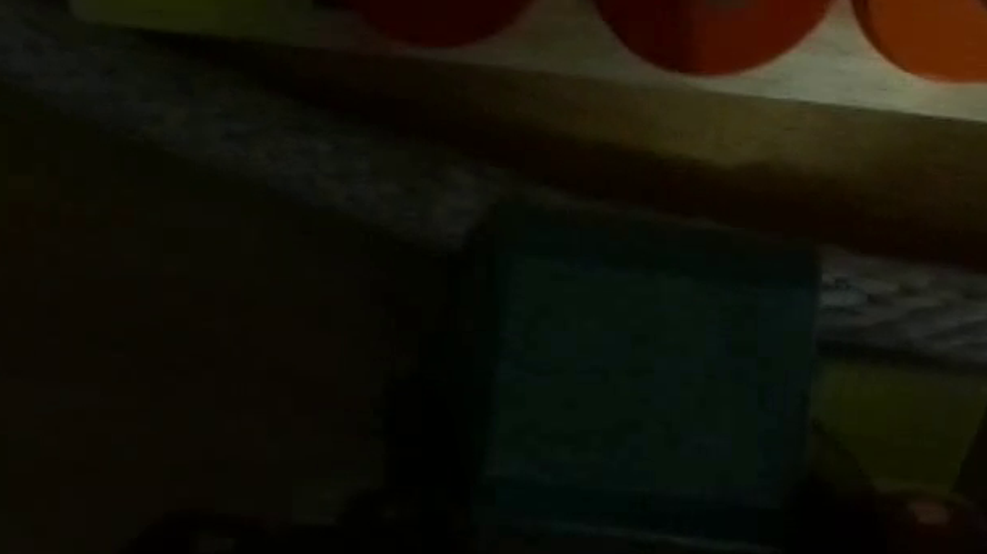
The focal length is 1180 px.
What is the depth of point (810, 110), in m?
0.214
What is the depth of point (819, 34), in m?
0.195
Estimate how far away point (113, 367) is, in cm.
26.4
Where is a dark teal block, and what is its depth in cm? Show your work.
Location: (638, 318)
Endpoints: (460, 356), (809, 395)
Apparent size = sqrt((809 - 460)**2 + (395 - 356)**2) = 351 px
Actual size ~ 4.2 cm
Depth = focal length * actual size / apparent size = 1180 * 4.2 / 351 = 14.1 cm
